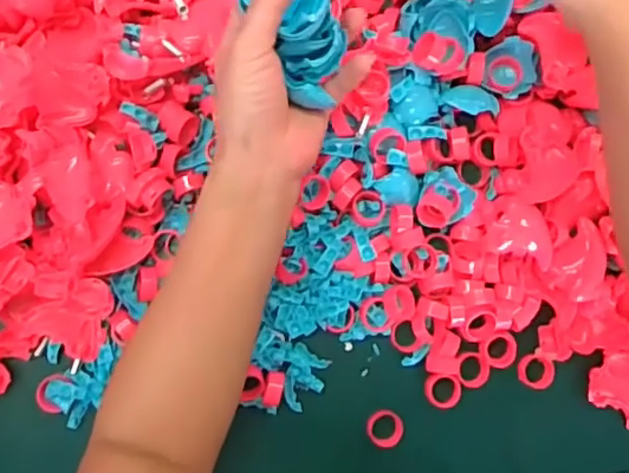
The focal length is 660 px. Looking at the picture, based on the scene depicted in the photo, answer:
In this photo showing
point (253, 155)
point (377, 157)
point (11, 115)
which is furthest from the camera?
point (377, 157)

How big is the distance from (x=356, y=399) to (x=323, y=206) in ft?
0.498

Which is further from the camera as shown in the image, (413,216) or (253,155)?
(413,216)

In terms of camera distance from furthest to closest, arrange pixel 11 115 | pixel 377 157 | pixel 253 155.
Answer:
pixel 377 157 > pixel 11 115 > pixel 253 155

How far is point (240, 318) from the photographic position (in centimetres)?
40.5

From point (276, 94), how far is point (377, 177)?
0.488ft

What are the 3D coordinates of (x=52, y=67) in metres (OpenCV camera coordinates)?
(-0.176, -0.113, 0.446)

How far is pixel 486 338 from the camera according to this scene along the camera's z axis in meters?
0.510

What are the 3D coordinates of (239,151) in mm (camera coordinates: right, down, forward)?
(-42, -47, 371)

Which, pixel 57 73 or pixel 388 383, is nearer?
pixel 57 73

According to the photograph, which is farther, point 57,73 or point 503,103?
point 503,103

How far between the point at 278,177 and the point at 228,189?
0.097 feet

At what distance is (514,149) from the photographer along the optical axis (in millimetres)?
507

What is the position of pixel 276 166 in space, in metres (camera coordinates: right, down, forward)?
(-0.022, -0.041, 0.382)

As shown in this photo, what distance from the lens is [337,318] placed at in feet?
1.647

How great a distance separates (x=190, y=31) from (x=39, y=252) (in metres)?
0.185

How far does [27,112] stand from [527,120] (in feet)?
1.184

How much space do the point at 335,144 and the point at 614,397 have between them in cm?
30.1

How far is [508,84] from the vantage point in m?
0.516

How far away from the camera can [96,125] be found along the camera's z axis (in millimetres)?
475

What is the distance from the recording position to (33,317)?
47.0cm

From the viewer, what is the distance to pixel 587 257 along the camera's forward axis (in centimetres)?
51.7

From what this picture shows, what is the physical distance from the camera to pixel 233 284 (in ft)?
1.300
